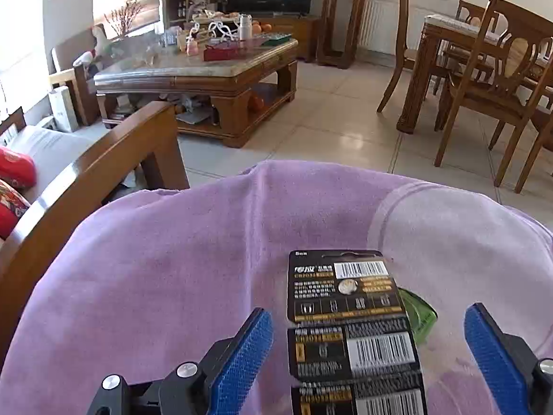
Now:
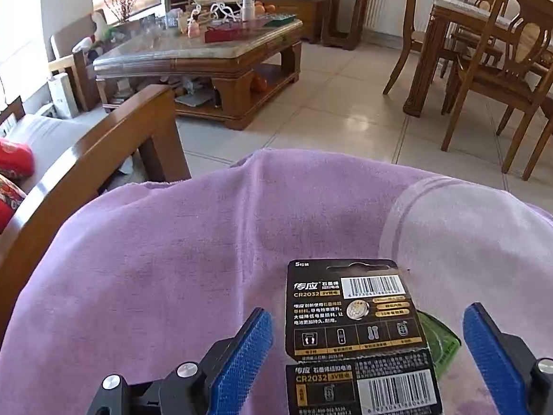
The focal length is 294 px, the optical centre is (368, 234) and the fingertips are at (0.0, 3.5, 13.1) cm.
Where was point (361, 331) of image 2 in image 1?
[350, 302]
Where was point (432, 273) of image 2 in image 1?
[414, 262]
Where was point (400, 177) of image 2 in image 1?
[386, 183]
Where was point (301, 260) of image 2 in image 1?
[300, 250]
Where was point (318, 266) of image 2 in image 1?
[315, 255]
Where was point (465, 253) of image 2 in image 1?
[444, 246]
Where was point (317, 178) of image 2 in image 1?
[315, 184]
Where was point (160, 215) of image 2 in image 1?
[176, 214]
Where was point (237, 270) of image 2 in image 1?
[245, 258]
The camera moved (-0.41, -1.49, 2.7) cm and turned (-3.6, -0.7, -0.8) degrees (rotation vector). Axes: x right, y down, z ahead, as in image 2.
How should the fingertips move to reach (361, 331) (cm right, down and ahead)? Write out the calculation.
Match in image 1: (350, 302)
Lens distortion: small
Without the rotation = (350, 302) rotated by (3.6, 0.7, 0.8) degrees = (353, 283)
Parallax in y = 283 - 331 = -48 px
Pixels from centre = 283 - 234 = 49 px
Depth = (focal length × move down - pixels from centre × move ahead) / parallax = (294 × (-1.49) - 49 × 2.7) / (-48) = (-438.06 - 132.3) / (-48) = -570.36 / (-48) = 11.9 cm
Right of the camera ≈ -0.3 cm
Down from the camera ≈ 4.1 cm
Offset = (right, down, depth) - fingertips = (-0.3, 4.1, 11.9) - (0.0, 3.5, 13.1) = (-0.3, 0.6, -1.2) cm
If I closed now, would that point be between the fingertips? yes
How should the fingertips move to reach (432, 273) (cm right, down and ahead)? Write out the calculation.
Match in image 1: (414, 262)
Lens distortion: small
Without the rotation = (414, 262) rotated by (3.6, 0.7, 0.8) degrees = (417, 244)
Parallax in y = 244 - 273 = -29 px
Pixels from centre = 244 - 234 = 10 px
Depth = (focal length × move down - pixels from centre × move ahead) / parallax = (294 × (-1.49) - 10 × 2.7) / (-29) = (-438.06 - 27) / (-29) = -465.06 / (-29) = 16.0 cm
Right of the camera = (x - centre x) × depth / focal length = (432 - 368) × 16.0 / 294 = 3.5 cm
Down from the camera = (y - centre y) × depth / focal length = (273 - 234) × 16.0 / 294 = 2.1 cm
Offset = (right, down, depth) - fingertips = (3.5, 2.1, 16.0) - (0.0, 3.5, 13.1) = (3.5, -1.4, 2.9) cm
If I closed now, would that point be between the fingertips? no
